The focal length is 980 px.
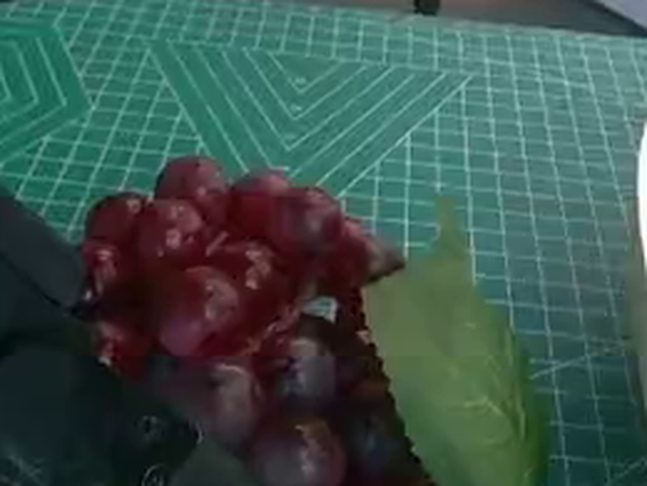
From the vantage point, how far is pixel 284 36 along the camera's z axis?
39.8 cm

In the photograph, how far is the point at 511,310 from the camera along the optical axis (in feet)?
0.926

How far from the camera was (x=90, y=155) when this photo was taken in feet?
1.060

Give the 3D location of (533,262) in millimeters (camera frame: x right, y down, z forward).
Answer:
(63, 5, 298)

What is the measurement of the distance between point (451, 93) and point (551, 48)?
6.2 centimetres

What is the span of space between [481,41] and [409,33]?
0.100 feet

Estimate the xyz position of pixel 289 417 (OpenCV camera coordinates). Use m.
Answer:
(-0.007, 0.033, 0.196)

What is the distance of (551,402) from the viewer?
25.8 cm

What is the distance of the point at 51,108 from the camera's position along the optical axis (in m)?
0.343

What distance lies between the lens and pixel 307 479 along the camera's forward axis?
0.190 metres

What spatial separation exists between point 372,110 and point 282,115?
3.4 cm

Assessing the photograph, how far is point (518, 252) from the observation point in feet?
0.991

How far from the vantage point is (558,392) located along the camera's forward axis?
260 mm

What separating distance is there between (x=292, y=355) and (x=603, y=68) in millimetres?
250

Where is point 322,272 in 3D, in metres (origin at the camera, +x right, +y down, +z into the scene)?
(0.000, 0.006, 0.218)

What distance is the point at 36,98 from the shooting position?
34.6 centimetres
